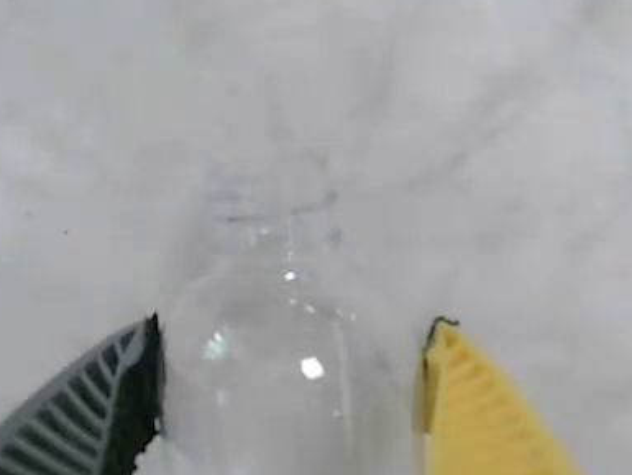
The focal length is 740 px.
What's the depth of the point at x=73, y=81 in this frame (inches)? ~5.0 in
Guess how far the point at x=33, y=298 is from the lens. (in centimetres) ~13.6 cm
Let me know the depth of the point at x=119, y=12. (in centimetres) ~12.6 cm
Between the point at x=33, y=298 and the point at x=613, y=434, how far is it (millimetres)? ~110 mm
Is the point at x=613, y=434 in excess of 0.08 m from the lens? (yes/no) yes
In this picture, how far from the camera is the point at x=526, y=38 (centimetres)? ~12.7 cm
